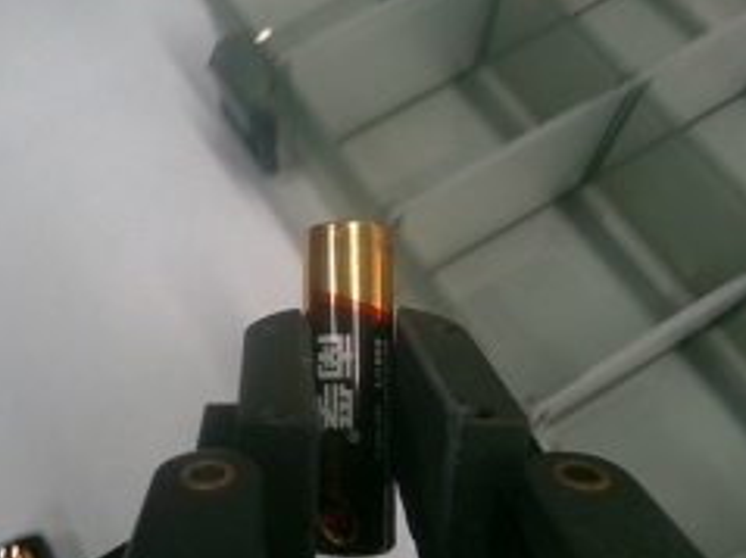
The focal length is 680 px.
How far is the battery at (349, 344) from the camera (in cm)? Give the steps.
Real size ≈ 4.4 cm
Edge pixels: (349, 222), (349, 553)
Size in the image = 553 − 222 = 331 px
Depth = focal length × real size / size in the image = 680 × 4.4 / 331 = 9.0 cm
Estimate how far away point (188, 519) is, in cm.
6.3
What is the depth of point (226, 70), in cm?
17.2
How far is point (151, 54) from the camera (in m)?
0.215
